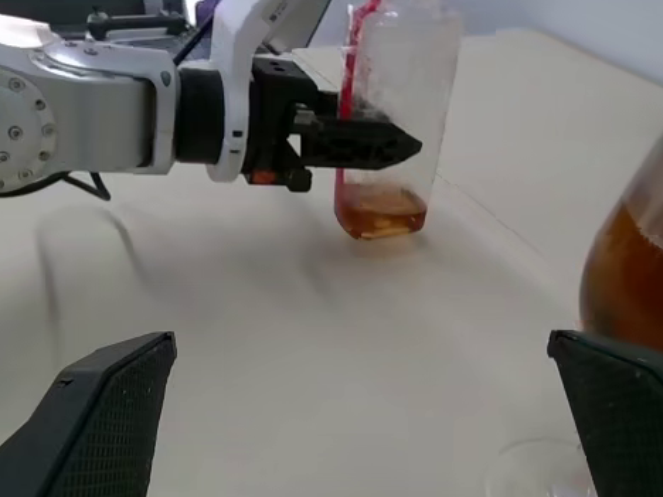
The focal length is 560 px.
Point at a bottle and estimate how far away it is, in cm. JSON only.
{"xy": [404, 31], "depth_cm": 29.1}
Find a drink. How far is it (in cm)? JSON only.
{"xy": [373, 211], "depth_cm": 36.3}
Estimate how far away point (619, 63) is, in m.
0.698
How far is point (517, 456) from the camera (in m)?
0.253
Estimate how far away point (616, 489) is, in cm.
8.3
